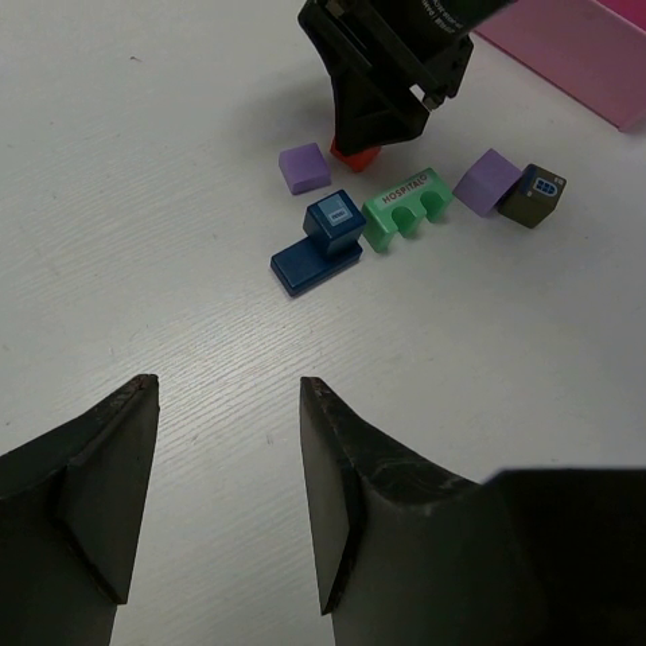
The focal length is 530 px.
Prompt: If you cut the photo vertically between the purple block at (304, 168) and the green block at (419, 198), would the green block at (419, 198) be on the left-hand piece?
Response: no

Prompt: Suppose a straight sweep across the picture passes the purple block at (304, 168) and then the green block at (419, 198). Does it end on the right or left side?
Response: right

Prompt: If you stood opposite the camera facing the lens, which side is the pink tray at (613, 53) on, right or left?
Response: left

